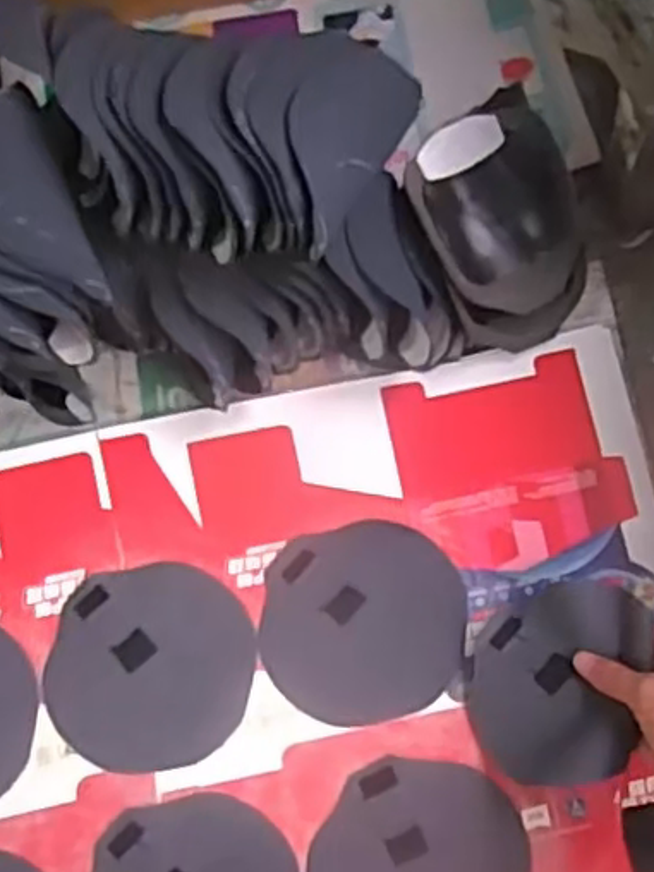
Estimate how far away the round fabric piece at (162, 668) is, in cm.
71.6
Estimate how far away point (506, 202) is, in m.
0.683
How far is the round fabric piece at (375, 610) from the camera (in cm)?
72.7
